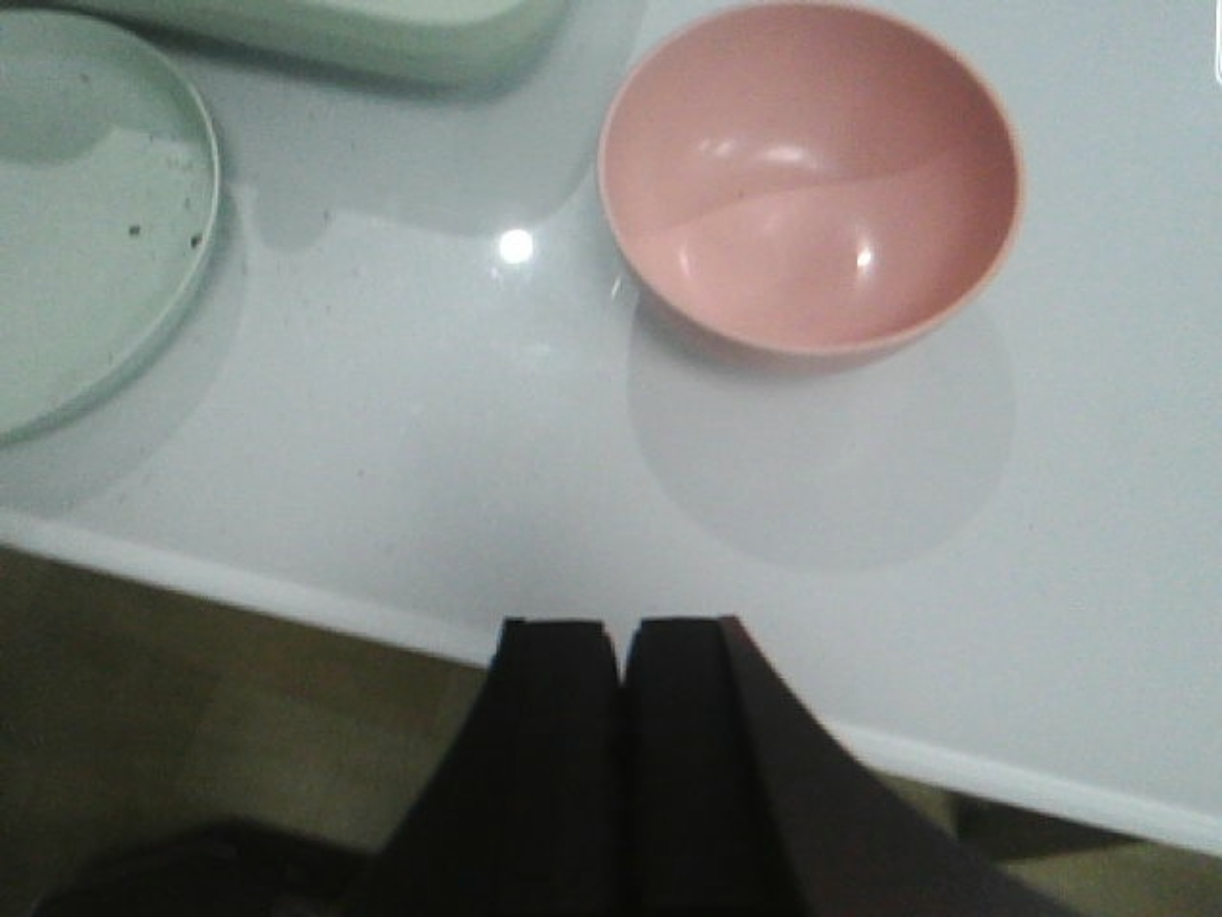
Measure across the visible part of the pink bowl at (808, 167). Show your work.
True size ≈ 13.8 cm
Edge pixels: (600, 178), (1018, 178)
Size in pixels = 1018 − 600 = 418 px
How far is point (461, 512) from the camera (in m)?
0.32
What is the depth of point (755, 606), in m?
0.31
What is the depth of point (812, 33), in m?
0.33
